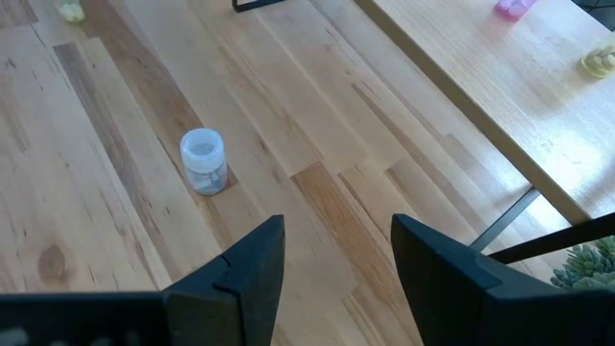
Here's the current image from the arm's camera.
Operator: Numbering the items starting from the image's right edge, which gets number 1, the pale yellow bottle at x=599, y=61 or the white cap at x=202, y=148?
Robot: the pale yellow bottle
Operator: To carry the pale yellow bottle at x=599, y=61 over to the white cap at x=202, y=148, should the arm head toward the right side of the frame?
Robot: no
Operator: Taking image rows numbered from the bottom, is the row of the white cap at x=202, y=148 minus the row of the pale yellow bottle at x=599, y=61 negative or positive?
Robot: negative
